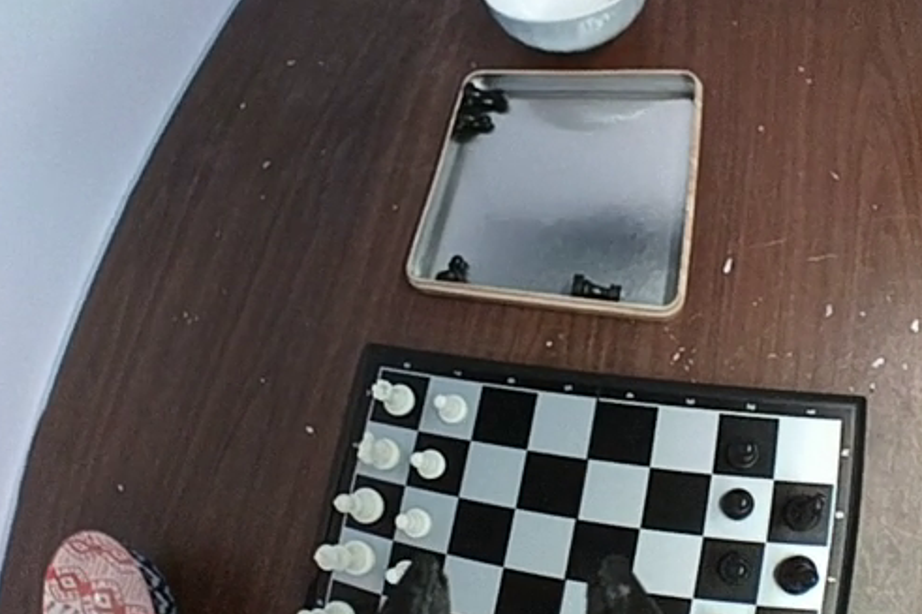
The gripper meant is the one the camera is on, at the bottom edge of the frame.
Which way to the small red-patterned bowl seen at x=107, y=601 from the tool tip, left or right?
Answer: left
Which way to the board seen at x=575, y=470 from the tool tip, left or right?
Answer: right
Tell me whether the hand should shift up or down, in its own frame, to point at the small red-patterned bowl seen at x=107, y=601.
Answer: down
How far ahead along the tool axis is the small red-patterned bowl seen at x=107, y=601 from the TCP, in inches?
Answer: 5.6 in
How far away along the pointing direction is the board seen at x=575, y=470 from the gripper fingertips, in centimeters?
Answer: 17.5 cm
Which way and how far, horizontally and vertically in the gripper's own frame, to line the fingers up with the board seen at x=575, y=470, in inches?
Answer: right by 1.2 in; down by 5.5 in
